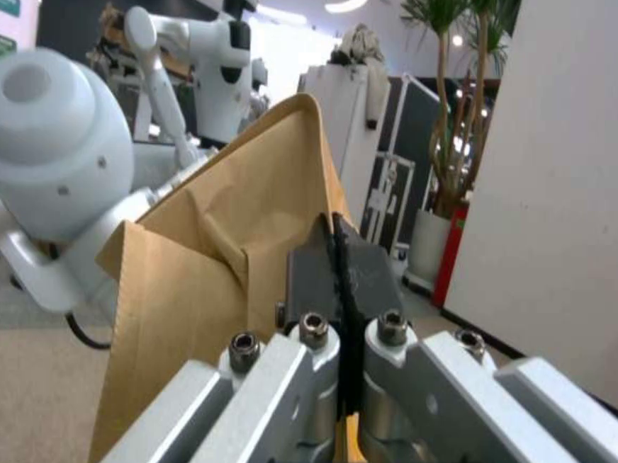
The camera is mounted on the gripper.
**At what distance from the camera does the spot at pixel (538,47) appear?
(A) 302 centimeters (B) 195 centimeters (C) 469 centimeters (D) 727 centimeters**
B

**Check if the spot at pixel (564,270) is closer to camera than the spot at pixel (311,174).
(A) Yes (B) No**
B

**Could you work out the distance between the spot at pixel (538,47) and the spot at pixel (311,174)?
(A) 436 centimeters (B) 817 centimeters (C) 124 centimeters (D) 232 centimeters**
D

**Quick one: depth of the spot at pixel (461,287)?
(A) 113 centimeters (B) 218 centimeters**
B

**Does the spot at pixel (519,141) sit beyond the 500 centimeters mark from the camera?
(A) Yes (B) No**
B

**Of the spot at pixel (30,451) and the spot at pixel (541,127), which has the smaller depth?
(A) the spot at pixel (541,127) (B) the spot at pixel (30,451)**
B

